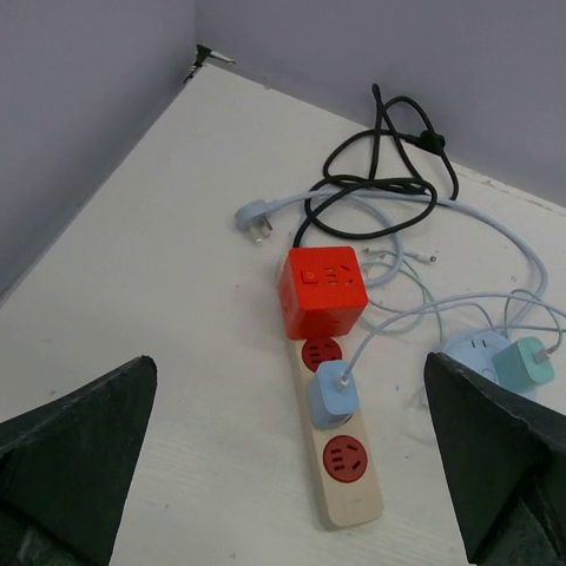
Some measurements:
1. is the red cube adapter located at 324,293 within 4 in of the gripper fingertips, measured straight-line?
No.
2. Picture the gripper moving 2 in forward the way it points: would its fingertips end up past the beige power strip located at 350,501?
Yes.
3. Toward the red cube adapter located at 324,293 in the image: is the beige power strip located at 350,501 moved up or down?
Up.
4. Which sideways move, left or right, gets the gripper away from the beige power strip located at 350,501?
Left.
